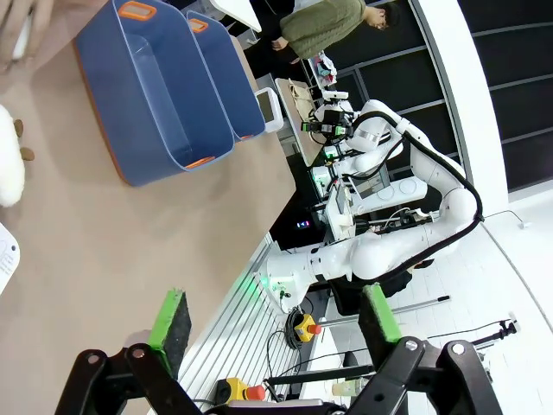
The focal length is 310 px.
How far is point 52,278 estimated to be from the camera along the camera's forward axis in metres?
0.256

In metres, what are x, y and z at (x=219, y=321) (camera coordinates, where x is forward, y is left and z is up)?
(0.729, 0.140, -0.266)

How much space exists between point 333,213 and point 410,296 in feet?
5.600

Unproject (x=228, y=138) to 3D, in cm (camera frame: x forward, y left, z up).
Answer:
(51.7, 8.1, 12.4)

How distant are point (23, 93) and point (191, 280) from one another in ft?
1.171

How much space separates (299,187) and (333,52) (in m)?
2.300

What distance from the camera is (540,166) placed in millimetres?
3001

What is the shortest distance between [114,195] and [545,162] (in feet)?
15.005

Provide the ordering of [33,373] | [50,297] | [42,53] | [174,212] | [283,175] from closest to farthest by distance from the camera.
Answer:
[33,373]
[50,297]
[42,53]
[174,212]
[283,175]

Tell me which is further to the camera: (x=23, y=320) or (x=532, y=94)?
(x=532, y=94)

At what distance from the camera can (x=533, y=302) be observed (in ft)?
6.652

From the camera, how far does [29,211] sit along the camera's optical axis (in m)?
0.248

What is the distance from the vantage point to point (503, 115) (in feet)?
9.551

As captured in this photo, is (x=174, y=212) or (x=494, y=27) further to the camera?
(x=494, y=27)

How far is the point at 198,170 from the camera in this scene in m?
0.571

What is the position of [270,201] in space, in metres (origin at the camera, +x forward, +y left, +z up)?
(0.869, 0.015, 0.031)

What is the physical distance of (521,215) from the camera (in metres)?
3.054

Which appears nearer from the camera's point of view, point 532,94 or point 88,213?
point 88,213

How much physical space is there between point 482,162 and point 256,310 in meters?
3.545

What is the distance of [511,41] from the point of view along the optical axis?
8.167 ft

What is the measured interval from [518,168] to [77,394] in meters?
4.413

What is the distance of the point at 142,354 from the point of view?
0.094 metres

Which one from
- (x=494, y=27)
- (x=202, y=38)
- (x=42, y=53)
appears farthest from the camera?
(x=494, y=27)
